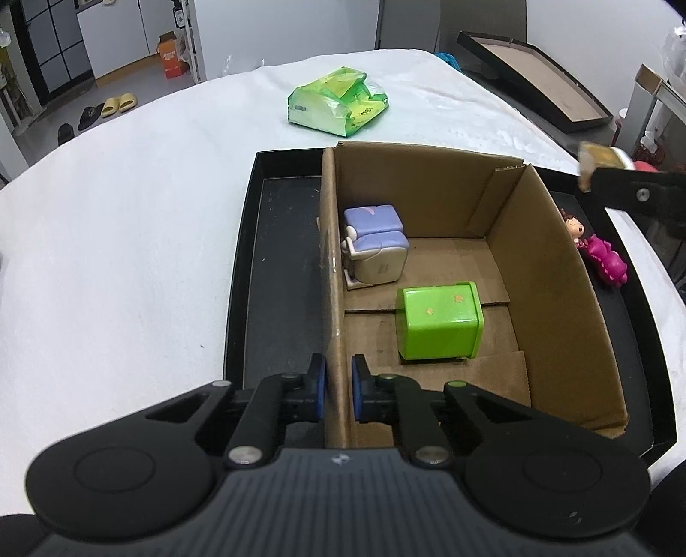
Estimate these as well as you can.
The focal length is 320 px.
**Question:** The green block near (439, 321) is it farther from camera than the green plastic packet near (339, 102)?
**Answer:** No.

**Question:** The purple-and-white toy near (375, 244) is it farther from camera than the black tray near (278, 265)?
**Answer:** No.

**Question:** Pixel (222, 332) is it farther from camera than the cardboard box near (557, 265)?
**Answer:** Yes.

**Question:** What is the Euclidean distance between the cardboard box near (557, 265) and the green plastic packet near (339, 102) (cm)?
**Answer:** Approximately 30.0 cm.

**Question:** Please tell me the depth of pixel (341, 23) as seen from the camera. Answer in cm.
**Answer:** Approximately 117.6 cm.

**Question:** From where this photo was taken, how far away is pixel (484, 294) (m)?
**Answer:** Approximately 0.237 m.

